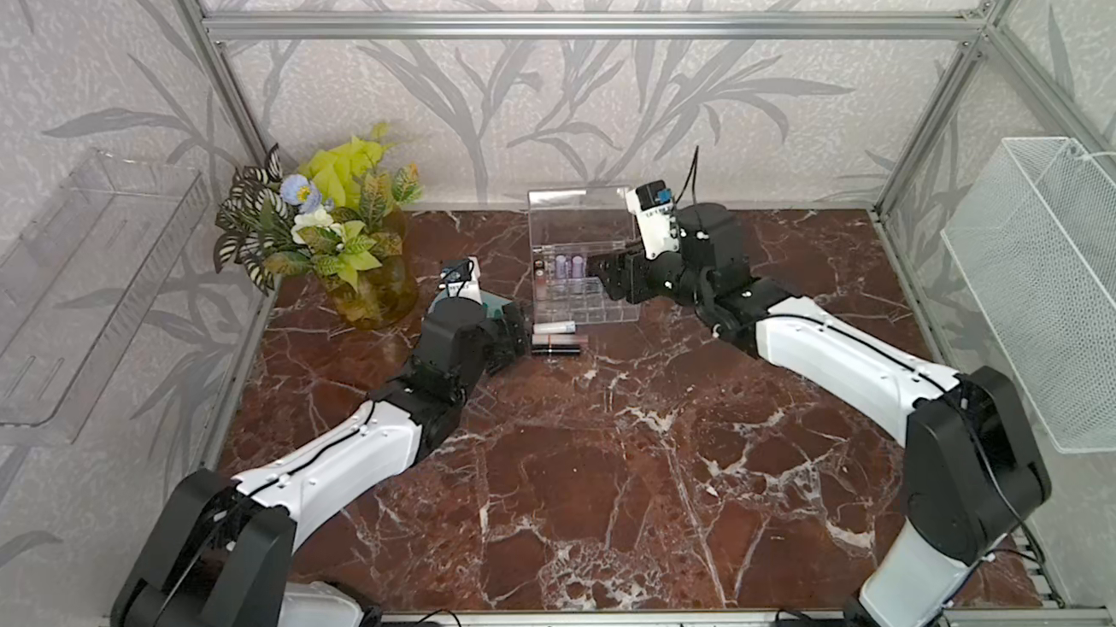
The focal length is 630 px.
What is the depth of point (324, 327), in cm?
105.9
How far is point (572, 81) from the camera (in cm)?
106.8
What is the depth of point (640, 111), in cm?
111.5
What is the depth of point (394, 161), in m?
1.192
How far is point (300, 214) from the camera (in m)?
0.878
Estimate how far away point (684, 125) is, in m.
1.140
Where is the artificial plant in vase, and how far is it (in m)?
(337, 218), 0.905 m
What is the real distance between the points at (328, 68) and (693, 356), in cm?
76.3
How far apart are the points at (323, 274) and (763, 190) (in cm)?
83.9
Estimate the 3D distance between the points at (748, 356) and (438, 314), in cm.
32.9
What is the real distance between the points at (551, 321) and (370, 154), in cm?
38.8
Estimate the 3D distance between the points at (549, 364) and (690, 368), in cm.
22.8
